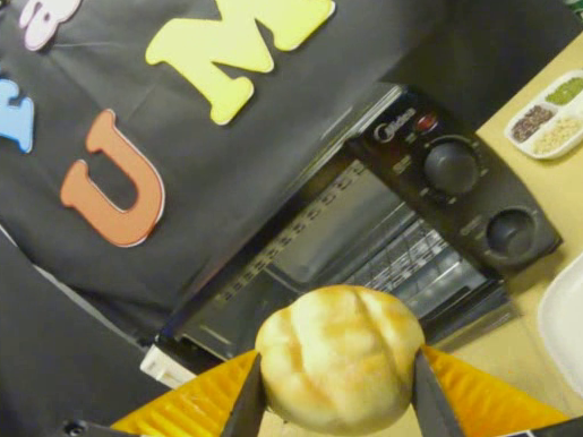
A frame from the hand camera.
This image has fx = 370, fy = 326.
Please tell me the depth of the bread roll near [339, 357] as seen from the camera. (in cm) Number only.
12.6
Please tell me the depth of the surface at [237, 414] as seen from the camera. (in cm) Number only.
9.6
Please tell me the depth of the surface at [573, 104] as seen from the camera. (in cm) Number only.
32.3
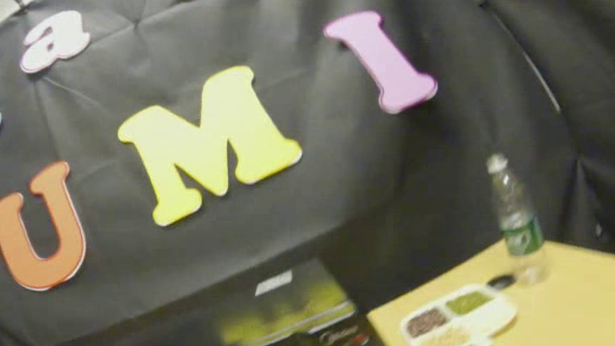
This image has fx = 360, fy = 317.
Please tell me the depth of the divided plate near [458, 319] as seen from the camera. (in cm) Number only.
44.1
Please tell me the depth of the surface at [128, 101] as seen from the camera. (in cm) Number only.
72.6
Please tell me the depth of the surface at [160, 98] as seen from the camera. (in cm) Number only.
73.6
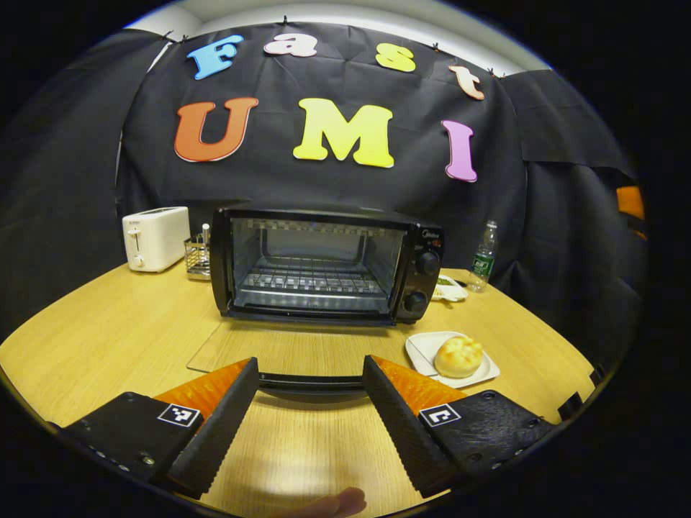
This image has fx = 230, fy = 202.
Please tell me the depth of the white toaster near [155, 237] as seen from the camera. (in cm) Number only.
37.1
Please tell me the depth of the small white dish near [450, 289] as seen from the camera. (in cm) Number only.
48.7
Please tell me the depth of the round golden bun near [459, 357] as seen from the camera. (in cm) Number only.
23.7
